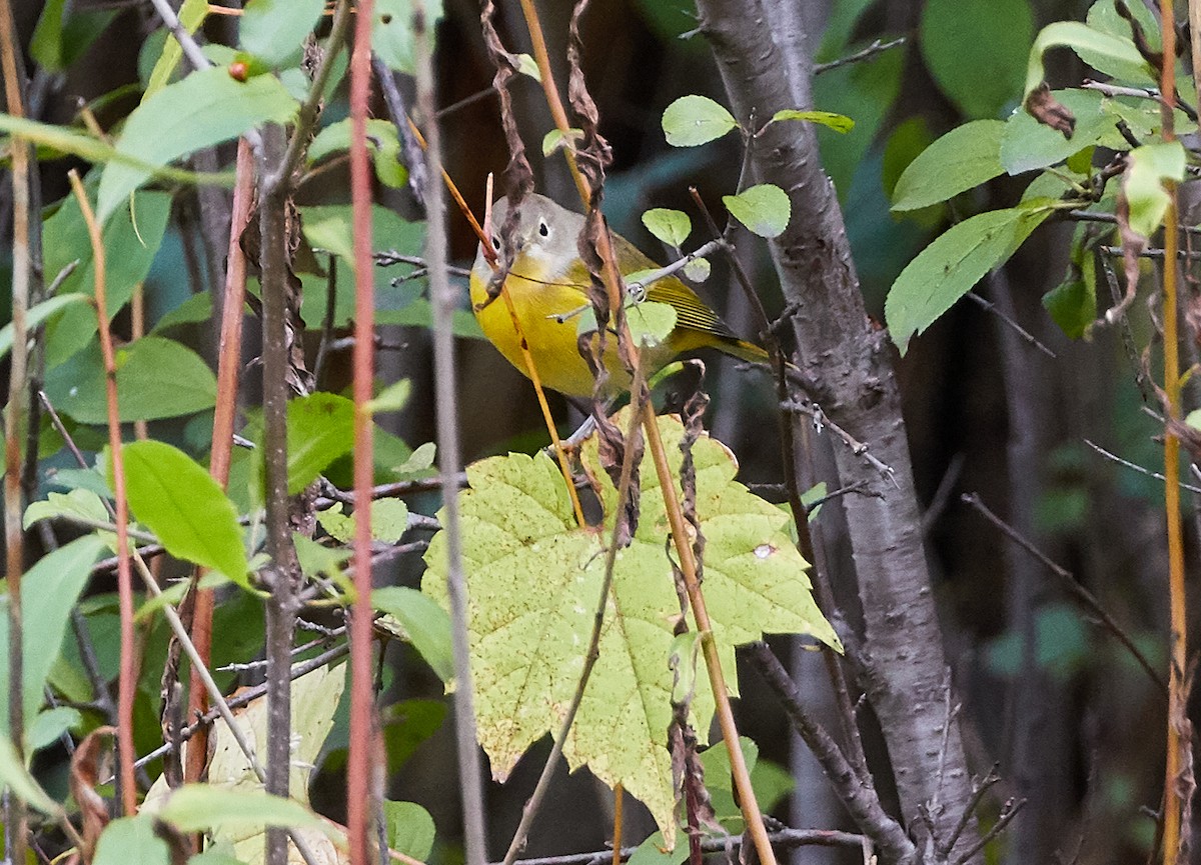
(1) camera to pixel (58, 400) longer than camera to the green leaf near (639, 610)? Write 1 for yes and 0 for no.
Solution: 1
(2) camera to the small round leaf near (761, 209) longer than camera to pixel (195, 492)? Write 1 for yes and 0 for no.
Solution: 1
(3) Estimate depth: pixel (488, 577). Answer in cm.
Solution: 65 cm
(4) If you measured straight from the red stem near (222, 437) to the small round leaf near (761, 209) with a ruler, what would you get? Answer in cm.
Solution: 20 cm
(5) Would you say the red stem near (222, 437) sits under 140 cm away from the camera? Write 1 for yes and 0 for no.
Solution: 1
